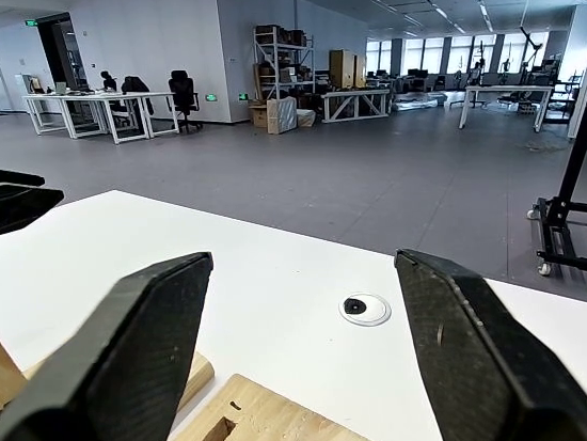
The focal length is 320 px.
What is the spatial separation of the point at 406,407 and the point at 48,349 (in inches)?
13.68

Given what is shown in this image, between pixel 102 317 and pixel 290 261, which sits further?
pixel 290 261

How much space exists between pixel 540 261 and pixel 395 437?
6.938 feet

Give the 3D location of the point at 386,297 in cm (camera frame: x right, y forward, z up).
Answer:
(11.1, 37.7, -9.1)

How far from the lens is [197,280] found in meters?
0.090

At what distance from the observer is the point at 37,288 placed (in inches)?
16.92

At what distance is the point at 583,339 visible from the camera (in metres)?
0.301

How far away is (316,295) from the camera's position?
38.8cm

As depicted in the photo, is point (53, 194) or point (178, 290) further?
point (53, 194)

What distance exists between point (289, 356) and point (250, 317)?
72 millimetres

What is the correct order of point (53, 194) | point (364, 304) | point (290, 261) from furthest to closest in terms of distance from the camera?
1. point (290, 261)
2. point (364, 304)
3. point (53, 194)

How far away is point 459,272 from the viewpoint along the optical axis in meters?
0.072

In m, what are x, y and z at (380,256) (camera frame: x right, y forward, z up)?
(0.126, 0.464, -0.053)

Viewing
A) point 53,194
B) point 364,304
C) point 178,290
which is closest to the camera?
point 178,290

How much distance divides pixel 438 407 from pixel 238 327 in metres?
0.296

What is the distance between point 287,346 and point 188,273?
0.836ft

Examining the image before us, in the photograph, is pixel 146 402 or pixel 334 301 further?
pixel 334 301

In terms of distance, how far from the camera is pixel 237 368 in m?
0.290

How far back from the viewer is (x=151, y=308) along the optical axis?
66mm

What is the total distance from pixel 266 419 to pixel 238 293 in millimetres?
194

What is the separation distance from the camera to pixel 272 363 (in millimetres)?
295

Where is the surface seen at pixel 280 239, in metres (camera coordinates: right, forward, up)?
(-0.021, 0.529, -0.032)

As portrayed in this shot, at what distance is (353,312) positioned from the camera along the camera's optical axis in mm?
355
